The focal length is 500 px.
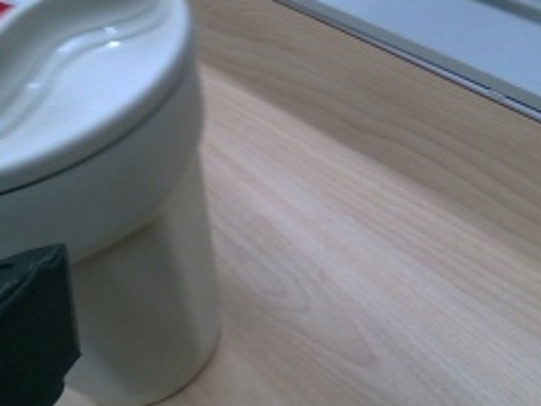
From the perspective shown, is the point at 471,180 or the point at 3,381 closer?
the point at 3,381

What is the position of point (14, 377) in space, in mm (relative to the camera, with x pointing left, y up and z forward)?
(34, -23, 65)

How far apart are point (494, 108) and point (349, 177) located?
4.24 inches

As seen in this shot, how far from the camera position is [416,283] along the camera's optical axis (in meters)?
0.23

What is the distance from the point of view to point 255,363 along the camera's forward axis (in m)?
0.20

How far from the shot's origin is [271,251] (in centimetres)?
24.2

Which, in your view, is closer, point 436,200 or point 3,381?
point 3,381

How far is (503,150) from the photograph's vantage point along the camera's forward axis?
279mm

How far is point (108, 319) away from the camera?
5.95 inches

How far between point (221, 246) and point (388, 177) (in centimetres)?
9.8

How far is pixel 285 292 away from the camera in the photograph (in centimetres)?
22.7

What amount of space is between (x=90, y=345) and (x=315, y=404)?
0.295 ft

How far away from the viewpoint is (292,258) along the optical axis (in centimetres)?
23.9

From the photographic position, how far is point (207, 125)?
0.30 meters

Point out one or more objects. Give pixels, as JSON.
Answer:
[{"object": "cup", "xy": [40, 175]}]

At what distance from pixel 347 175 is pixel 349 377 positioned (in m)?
0.11

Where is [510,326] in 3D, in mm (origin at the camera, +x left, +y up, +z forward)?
(-103, -53, 210)

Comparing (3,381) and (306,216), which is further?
(306,216)
